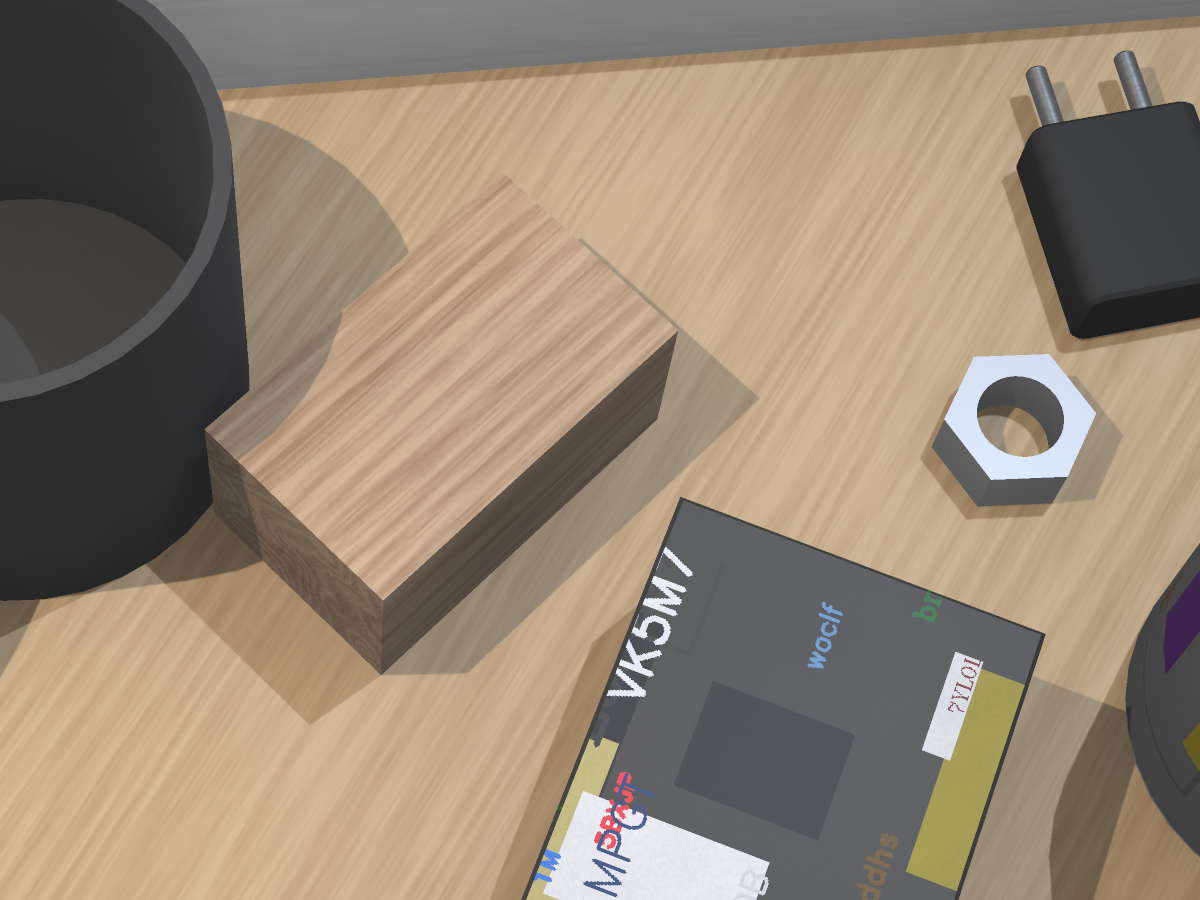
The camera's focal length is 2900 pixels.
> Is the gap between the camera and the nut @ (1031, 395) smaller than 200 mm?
No
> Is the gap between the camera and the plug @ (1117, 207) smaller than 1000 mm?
Yes
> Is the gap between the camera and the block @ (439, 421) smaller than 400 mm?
No
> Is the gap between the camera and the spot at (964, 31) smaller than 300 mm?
No
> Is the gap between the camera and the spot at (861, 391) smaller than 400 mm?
No
